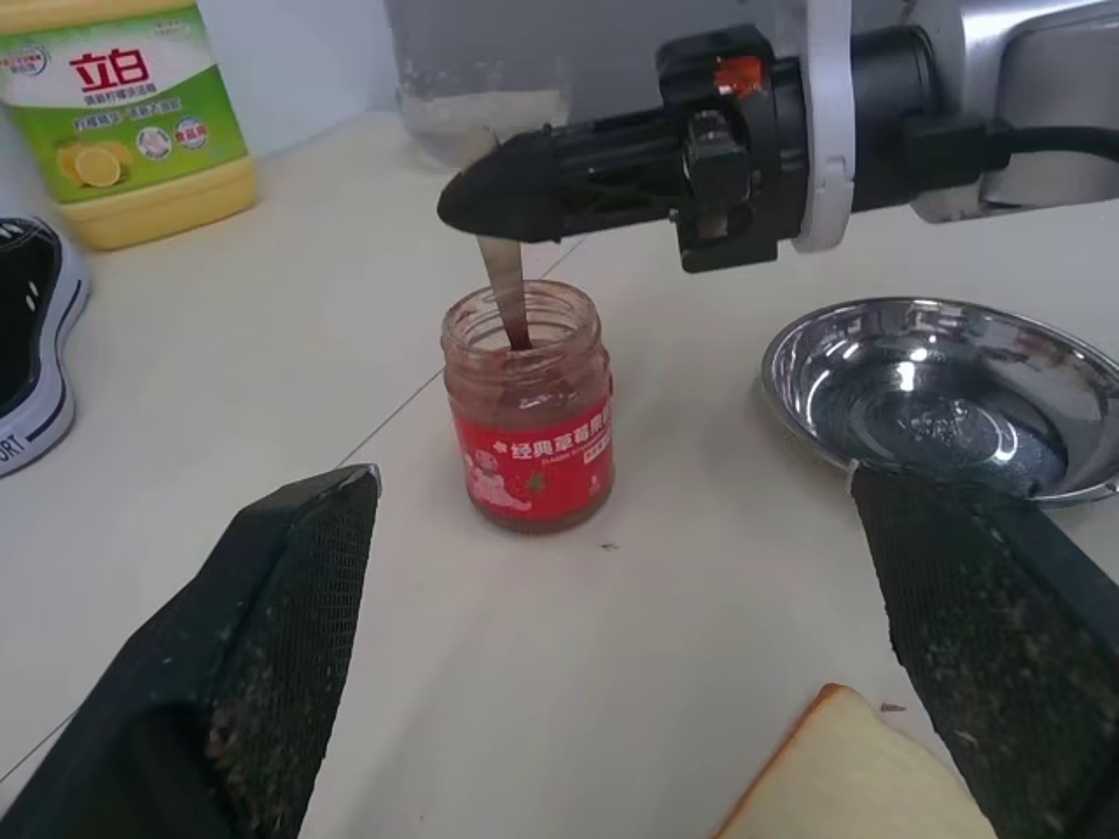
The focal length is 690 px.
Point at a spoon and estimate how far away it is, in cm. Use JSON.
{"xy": [506, 292], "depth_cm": 21.8}
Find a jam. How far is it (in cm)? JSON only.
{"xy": [527, 404], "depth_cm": 22.0}
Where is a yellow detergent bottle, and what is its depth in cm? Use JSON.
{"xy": [125, 114], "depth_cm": 48.1}
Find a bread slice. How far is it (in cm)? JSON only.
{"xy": [857, 776], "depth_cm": 18.3}
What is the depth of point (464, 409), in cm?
22.7
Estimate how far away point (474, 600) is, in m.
0.242
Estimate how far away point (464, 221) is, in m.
0.202
